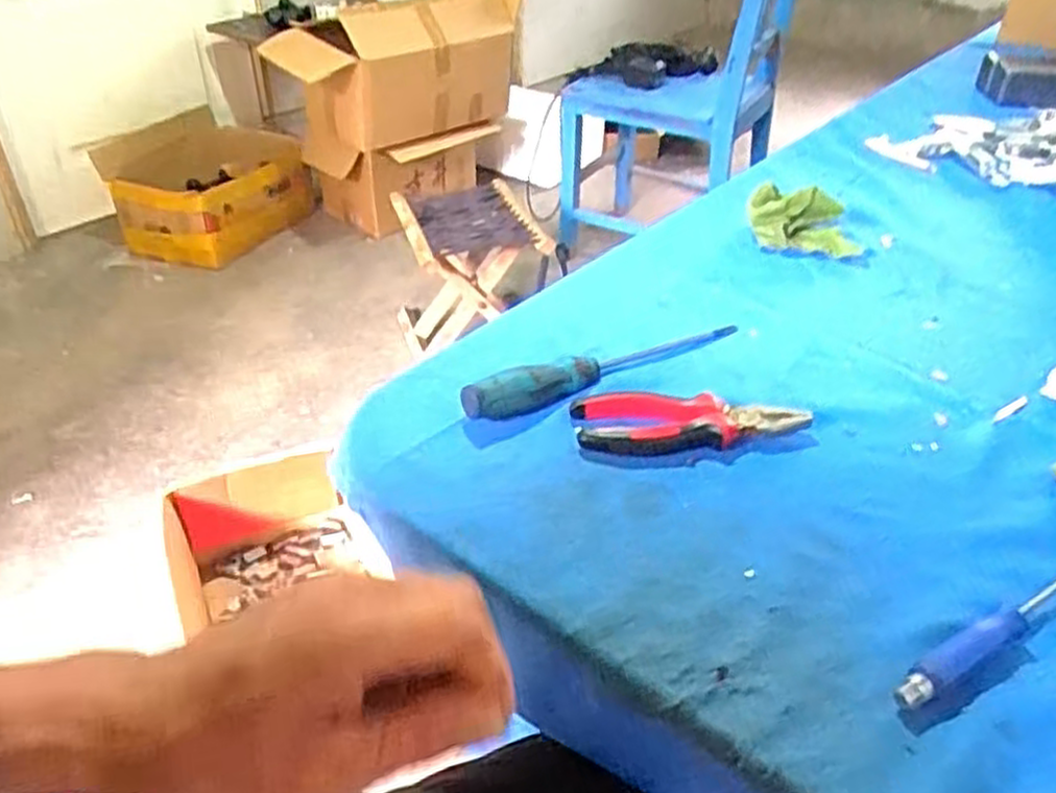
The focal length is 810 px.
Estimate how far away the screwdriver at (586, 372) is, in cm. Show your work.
Edges: (462, 407), (737, 329)
Real size parallel to the image plane ≈ 21.7 cm
Size in pixels = √((737 - 462)² + (407 - 329)²) = 286 px
Depth = focal length · real size / size in pixels = 810 · 21.7 / 286 = 61.5 cm
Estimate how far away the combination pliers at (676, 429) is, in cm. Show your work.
Edges: (571, 417), (813, 417)
Real size parallel to the image plane ≈ 16.8 cm
Size in pixels = 813 - 571 = 242 px
Depth = focal length · real size / size in pixels = 810 · 16.8 / 242 = 56.2 cm
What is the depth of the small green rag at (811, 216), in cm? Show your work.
Edges: (753, 234), (862, 248)
Real size parallel to the image plane ≈ 10.8 cm
Size in pixels = √((862 - 753)² + (248 - 234)²) = 110 px
Depth = focal length · real size / size in pixels = 810 · 10.8 / 110 = 79.5 cm
